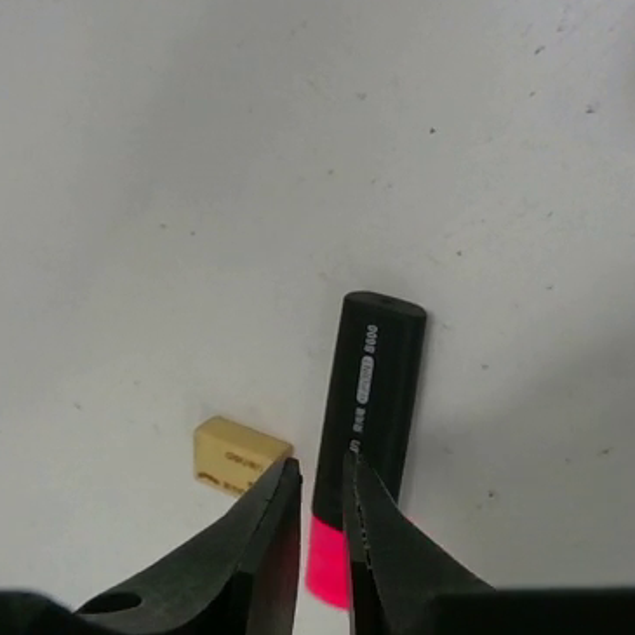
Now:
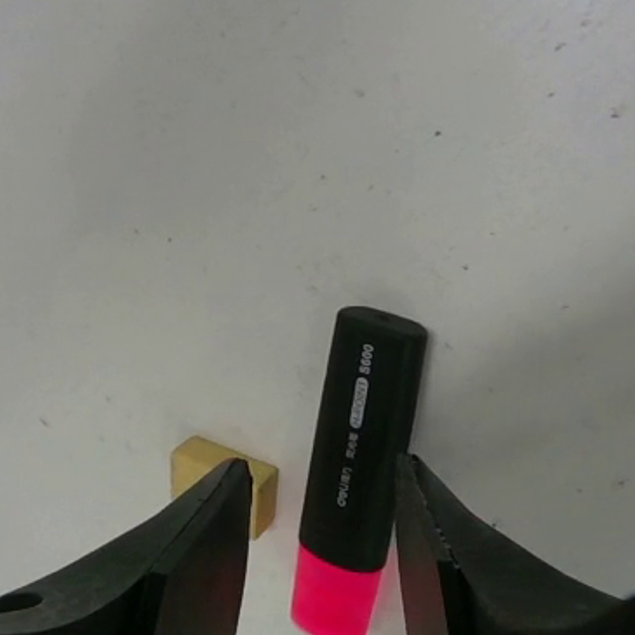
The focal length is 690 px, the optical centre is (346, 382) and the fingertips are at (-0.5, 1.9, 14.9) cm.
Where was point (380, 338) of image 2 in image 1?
[384, 319]
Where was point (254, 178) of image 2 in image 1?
[269, 174]
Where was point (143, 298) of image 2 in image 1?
[169, 288]
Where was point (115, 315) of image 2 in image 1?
[144, 305]
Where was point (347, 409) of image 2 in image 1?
[354, 386]
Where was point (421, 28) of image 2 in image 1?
[417, 36]
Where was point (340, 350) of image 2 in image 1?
[347, 332]
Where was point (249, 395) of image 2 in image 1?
[265, 377]
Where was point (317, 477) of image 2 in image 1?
[327, 451]
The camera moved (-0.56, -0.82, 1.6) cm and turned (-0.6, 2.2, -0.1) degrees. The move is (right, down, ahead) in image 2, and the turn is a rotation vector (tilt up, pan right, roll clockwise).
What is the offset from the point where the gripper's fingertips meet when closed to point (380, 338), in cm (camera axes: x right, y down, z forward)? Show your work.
In image 1: (384, 319)
Lens distortion: small
With the camera's turn undone = (384, 319) rotated by (0.6, -2.2, 0.1) degrees = (358, 312)
Disparity in y = 312 - 338 = -26 px
Pixels from centre = 312 - 382 = -70 px
Depth = (focal length * move down - pixels from centre * move ahead) / disparity = (690 * (-0.82) - (-70) * 1.6) / (-26) = (-565.8 - (-112)) / (-26) = -453.8 / (-26) = 17.5 cm
Right of the camera = (x - centre x) * depth / focal length = (380 - 346) * 17.5 / 690 = 0.9 cm
Down from the camera = (y - centre y) * depth / focal length = (338 - 382) * 17.5 / 690 = -1.1 cm
Offset = (right, down, depth) - fingertips = (0.9, -1.1, 17.5) - (-0.5, 1.9, 14.9) = (1.4, -3.0, 2.6) cm
If I closed now, would that point be between the fingertips? no
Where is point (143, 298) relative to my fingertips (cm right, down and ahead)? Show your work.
In image 1: (169, 288)
Lens distortion: small
With the camera's turn undone = (169, 288) rotated by (0.6, -2.2, 0.1) degrees = (140, 279)
Disparity in y = 279 - 298 = -19 px
Pixels from centre = 279 - 382 = -103 px
Depth = (focal length * move down - pixels from centre * move ahead) / disparity = (690 * (-0.82) - (-103) * 1.6) / (-19) = (-565.8 - (-164.8)) / (-19) = -401 / (-19) = 21.1 cm
Right of the camera = (x - centre x) * depth / focal length = (143 - 346) * 21.1 / 690 = -6.2 cm
Down from the camera = (y - centre y) * depth / focal length = (298 - 382) * 21.1 / 690 = -2.6 cm
Offset = (right, down, depth) - fingertips = (-6.2, -2.6, 21.1) - (-0.5, 1.9, 14.9) = (-5.7, -4.5, 6.2) cm
If I closed now, would that point be between the fingertips? no
